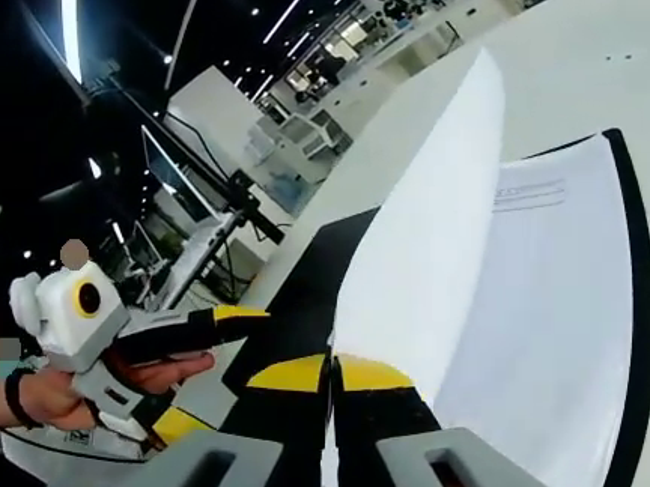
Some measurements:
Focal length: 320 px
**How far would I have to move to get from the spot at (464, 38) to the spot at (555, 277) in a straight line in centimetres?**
approximately 230 cm

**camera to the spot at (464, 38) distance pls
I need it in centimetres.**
approximately 174 cm

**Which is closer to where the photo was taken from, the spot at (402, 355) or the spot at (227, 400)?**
the spot at (402, 355)

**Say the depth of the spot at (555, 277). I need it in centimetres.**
approximately 16 cm

